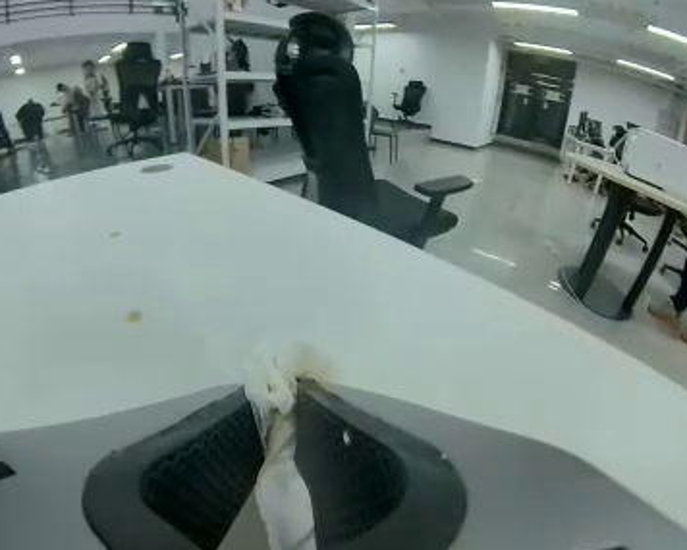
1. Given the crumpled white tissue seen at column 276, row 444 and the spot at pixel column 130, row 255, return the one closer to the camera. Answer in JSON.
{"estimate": "crumpled white tissue seen at column 276, row 444"}
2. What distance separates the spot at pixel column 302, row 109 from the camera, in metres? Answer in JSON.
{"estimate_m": 0.80}
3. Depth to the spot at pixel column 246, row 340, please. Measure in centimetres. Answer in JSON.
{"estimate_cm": 15}
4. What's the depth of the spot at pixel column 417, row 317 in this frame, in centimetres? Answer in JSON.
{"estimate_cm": 18}
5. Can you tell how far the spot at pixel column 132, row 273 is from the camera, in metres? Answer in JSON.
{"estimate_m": 0.18}
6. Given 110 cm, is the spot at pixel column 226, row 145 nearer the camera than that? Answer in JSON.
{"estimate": false}
